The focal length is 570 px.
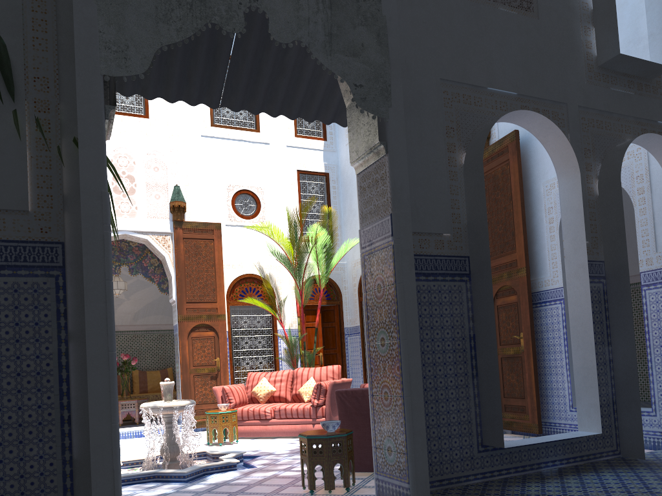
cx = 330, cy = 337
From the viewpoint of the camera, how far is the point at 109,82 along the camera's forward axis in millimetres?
2100

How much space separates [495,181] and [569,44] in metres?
1.71

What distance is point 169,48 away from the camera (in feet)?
9.01

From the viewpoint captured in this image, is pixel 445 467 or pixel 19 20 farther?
pixel 445 467

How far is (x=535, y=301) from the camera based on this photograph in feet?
15.3

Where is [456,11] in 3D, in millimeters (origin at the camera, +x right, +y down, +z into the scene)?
(639, -1660, 2880)

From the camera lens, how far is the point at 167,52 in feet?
9.07

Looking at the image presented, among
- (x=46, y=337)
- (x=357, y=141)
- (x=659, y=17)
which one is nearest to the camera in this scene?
(x=46, y=337)

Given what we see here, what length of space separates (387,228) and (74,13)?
132cm

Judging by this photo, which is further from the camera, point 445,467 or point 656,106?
point 656,106

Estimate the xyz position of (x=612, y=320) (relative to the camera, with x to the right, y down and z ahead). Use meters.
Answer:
(1.58, -0.10, 3.19)

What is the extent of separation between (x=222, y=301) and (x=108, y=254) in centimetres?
513

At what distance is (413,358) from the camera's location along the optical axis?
229cm

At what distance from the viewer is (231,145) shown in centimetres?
718

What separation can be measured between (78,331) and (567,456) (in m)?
2.45

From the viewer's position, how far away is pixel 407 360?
7.46 ft

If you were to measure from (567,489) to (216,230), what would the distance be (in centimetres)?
545

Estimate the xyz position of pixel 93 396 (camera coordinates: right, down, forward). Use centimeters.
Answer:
(-75, 18, 178)

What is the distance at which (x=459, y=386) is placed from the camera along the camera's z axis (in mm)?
2732

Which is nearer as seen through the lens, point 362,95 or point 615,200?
point 362,95

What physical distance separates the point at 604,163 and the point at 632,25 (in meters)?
1.31

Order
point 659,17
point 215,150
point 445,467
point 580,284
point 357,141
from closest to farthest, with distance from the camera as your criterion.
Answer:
point 357,141 → point 445,467 → point 580,284 → point 659,17 → point 215,150

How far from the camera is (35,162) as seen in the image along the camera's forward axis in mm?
2013
